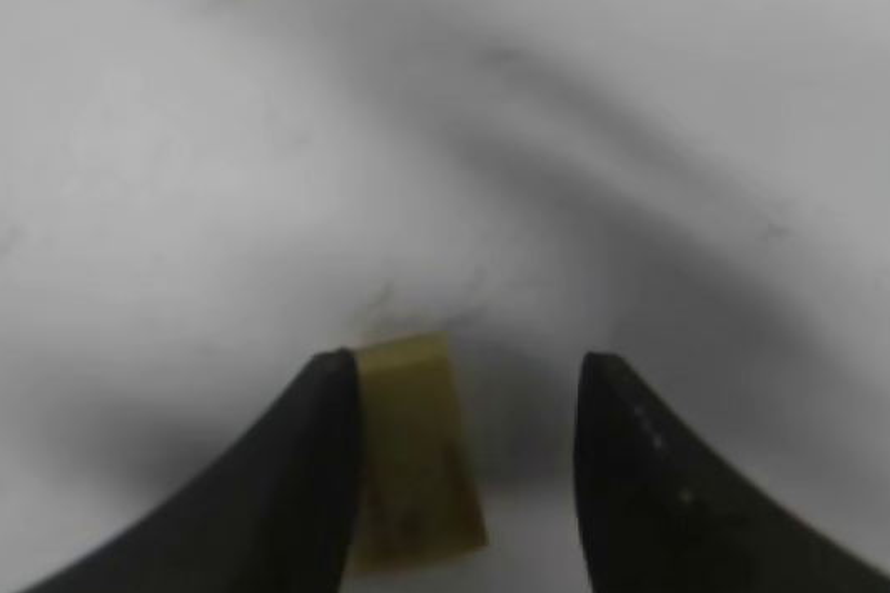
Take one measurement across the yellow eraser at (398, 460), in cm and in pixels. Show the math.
Actual size ≈ 3.4 cm
Endpoints: (375, 345), (420, 565)
Size in pixels = √((420 − 375)² + (565 − 345)²) = 225 px
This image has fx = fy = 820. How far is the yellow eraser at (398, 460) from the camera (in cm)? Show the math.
Depth = focal length × actual size ÷ size in pixels = 820 × 3.4 ÷ 225 = 12.4 cm
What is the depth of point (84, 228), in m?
0.130
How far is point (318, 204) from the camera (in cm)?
13.2
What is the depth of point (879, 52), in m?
0.137
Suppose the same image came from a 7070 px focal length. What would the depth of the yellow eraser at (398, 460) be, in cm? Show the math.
Depth = focal length × actual size ÷ size in pixels = 7070 × 3.4 ÷ 225 = 106.8 cm
